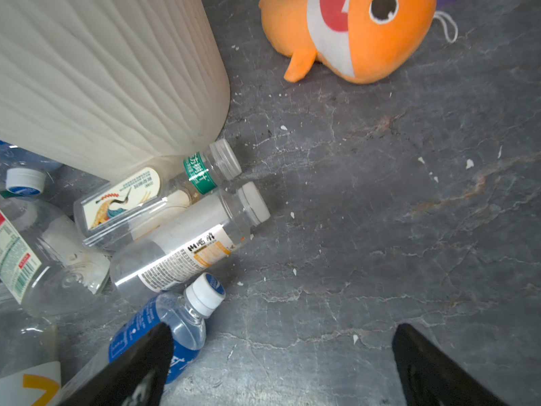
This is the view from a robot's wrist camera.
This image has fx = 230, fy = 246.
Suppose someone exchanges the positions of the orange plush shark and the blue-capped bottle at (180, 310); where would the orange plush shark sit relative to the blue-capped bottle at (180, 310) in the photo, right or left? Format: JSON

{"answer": "left"}

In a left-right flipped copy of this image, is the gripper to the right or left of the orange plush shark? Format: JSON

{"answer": "right"}

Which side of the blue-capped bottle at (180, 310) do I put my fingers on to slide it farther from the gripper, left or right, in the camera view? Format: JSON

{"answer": "right"}

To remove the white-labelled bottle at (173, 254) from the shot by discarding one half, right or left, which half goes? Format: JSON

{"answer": "left"}

